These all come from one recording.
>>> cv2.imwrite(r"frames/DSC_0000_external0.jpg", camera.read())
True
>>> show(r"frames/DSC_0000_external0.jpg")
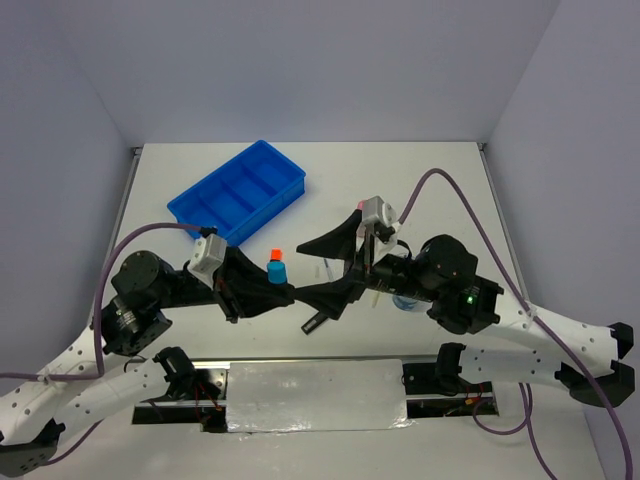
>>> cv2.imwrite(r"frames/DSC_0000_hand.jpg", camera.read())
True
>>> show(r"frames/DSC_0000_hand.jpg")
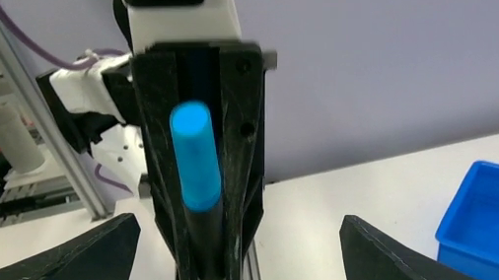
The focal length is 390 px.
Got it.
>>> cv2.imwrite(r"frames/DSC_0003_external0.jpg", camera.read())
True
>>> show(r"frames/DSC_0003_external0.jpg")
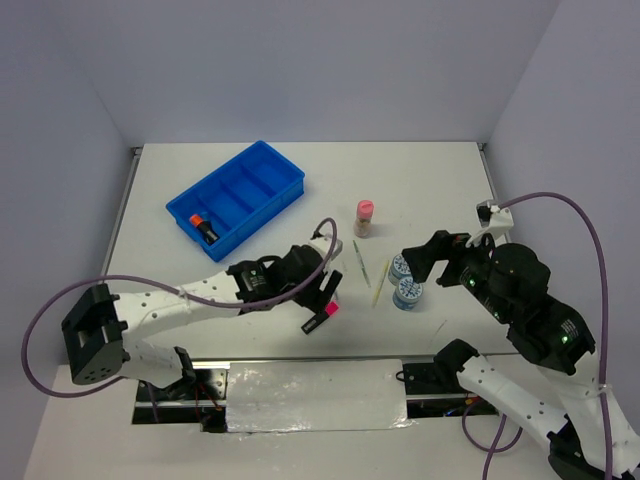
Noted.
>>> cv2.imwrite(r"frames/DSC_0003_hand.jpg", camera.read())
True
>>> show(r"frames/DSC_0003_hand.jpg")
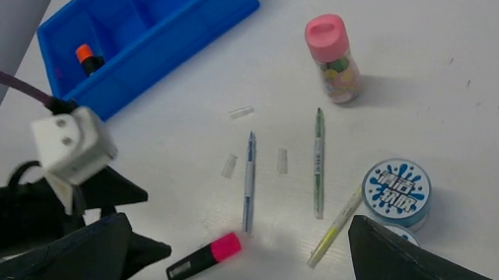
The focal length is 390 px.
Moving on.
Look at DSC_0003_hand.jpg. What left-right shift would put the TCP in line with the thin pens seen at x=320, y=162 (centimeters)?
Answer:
right: 8.7 centimeters
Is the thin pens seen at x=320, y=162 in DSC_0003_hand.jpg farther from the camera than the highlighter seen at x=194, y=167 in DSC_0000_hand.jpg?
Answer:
yes
